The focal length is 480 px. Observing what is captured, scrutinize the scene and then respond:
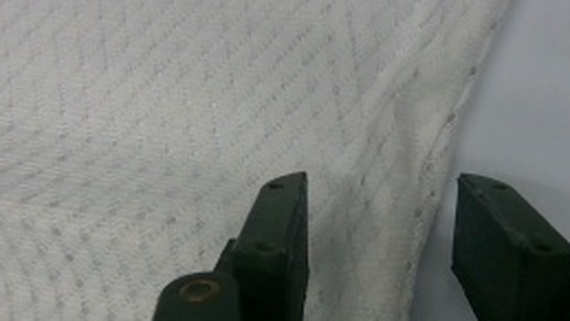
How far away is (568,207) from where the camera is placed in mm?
114

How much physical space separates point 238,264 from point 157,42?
0.314 ft

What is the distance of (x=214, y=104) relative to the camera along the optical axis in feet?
0.47

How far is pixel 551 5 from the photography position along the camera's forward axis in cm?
12.6

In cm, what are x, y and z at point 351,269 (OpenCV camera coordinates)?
(1.5, 2.5, 10.7)

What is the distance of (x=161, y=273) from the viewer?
11.8 cm

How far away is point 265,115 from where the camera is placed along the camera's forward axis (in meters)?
0.14

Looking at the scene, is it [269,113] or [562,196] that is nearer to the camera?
[562,196]

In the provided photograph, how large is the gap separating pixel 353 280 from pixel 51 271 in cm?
8.6

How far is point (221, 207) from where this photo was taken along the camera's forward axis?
0.390 ft

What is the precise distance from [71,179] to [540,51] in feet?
0.45

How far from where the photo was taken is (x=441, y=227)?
10.5 centimetres

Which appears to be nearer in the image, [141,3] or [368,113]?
[368,113]

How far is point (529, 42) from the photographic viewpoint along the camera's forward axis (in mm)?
125

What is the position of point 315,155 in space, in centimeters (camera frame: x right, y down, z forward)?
(0.8, -0.1, 11.7)

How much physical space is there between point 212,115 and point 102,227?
42mm

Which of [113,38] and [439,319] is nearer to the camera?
[439,319]
